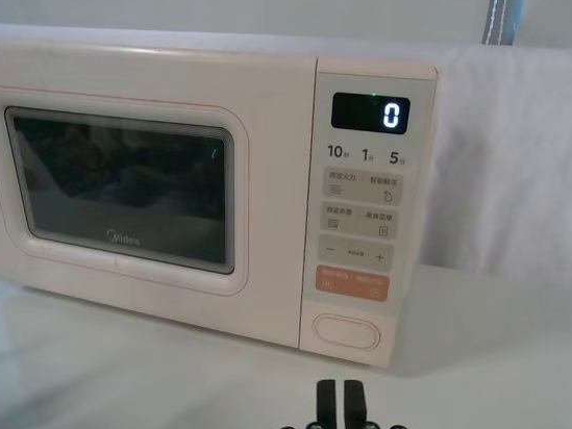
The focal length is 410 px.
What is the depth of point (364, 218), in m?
0.305
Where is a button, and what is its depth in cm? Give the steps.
Pixel: (339, 330)
Opposite edges: (312, 324), (380, 338)
Size in pixels = √((380 − 312)² + (338 − 324)²) = 69 px
Actual size ≈ 5.8 cm
Depth = focal length × actual size ÷ size in pixels = 410 × 5.8 ÷ 69 = 34.5 cm
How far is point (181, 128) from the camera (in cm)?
31.9
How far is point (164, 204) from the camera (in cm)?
35.3
